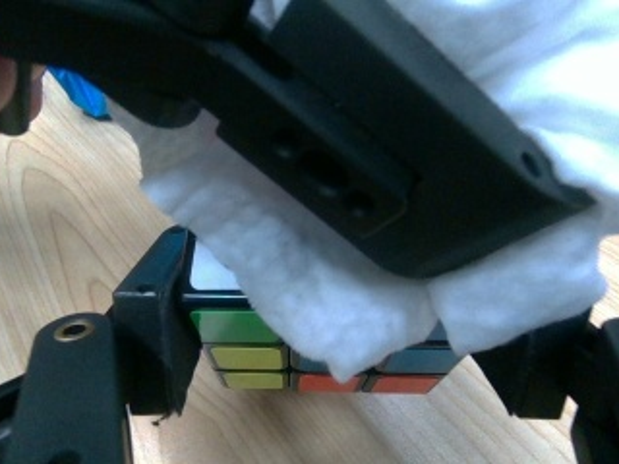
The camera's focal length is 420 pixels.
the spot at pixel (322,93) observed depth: 3.4 cm
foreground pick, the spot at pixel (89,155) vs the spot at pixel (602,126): The spot at pixel (602,126)
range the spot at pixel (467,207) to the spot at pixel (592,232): 1.2 cm
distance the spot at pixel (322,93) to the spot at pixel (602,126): 2.2 cm
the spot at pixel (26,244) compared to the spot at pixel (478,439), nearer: The spot at pixel (478,439)
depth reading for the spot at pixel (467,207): 3.7 cm
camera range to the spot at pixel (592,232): 3.9 cm
